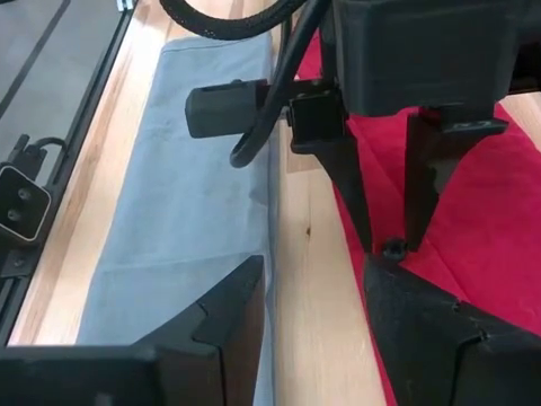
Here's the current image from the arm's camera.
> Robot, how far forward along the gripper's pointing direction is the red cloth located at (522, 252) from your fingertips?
Approx. 7.5 cm.
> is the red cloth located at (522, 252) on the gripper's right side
Yep.
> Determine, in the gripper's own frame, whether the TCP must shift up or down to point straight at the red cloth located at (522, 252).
Down.
